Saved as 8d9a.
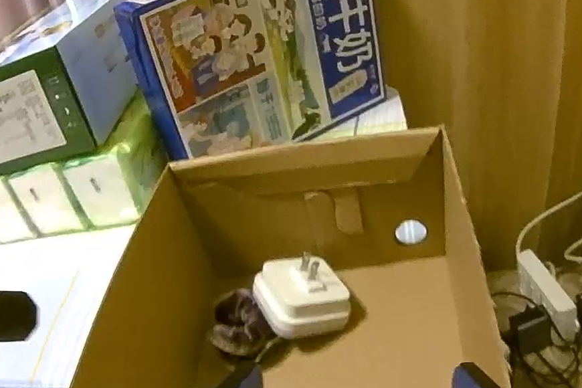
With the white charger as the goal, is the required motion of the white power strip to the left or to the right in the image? Left
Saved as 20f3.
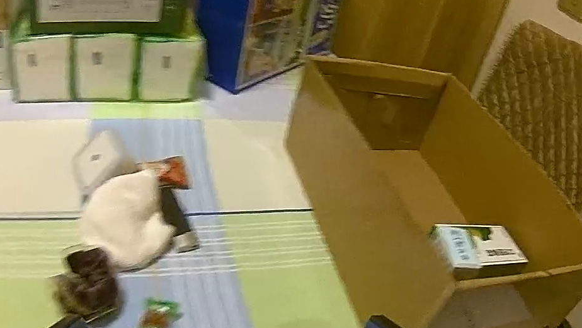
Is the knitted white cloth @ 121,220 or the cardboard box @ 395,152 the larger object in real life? The cardboard box
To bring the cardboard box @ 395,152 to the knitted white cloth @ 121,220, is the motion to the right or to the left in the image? Left
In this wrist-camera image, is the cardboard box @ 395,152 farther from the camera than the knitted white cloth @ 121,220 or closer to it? Farther
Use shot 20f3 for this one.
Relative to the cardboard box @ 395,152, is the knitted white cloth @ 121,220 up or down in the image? Down
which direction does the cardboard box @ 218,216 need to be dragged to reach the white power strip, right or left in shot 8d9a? Right
